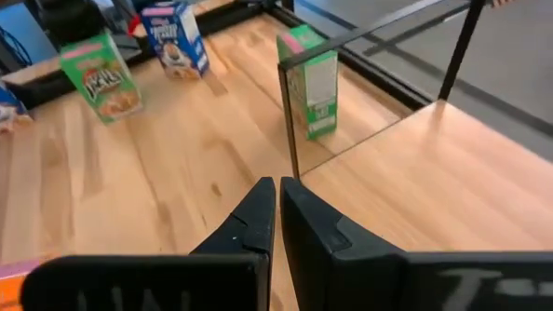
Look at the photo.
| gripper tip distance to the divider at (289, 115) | 13.7 centimeters |
